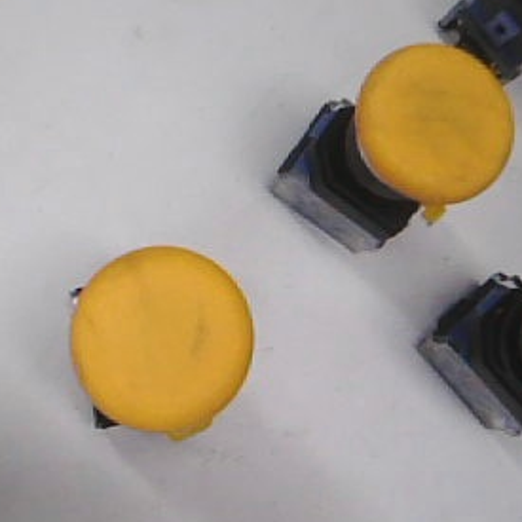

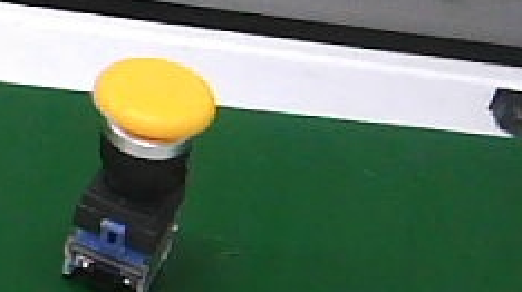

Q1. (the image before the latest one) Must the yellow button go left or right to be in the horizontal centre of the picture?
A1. Right.

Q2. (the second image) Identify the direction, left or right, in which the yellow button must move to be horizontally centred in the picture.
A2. Right.

